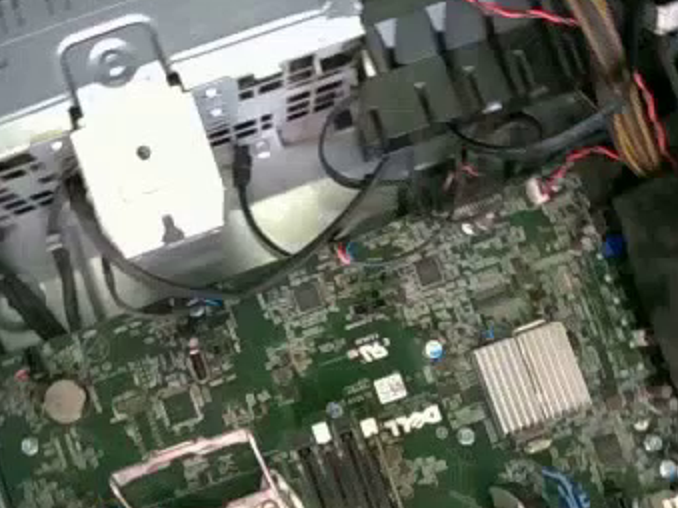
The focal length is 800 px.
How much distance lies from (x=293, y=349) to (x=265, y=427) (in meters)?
0.039

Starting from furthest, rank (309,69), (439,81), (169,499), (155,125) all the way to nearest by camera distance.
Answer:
(169,499)
(439,81)
(309,69)
(155,125)

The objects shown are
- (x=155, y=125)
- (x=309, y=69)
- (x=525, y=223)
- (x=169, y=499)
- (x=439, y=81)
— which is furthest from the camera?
(x=525, y=223)

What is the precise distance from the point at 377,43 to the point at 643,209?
0.430ft

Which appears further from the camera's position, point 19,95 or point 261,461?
point 261,461

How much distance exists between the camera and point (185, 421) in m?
0.364

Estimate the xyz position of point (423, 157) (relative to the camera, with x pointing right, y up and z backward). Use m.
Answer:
(0.037, 0.043, -0.363)

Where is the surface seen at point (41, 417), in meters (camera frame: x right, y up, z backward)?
(-0.140, -0.076, -0.360)

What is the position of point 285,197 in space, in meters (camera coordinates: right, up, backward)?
(-0.027, 0.027, -0.388)

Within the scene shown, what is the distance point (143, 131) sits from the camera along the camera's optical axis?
264 millimetres

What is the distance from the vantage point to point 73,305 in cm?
36.6

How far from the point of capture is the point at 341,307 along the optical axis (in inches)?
14.66

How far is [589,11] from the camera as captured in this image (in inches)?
12.56

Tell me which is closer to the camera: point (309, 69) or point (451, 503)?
point (309, 69)

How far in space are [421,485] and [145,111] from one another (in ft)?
0.693

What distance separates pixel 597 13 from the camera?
1.047ft

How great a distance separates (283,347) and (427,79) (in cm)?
13.7

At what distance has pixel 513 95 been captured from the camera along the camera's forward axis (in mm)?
327

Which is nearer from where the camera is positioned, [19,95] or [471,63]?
[19,95]

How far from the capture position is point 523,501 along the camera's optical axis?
0.357 m

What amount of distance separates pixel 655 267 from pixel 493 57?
0.111 meters

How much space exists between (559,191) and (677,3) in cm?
9.8

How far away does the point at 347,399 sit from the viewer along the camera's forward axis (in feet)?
1.203
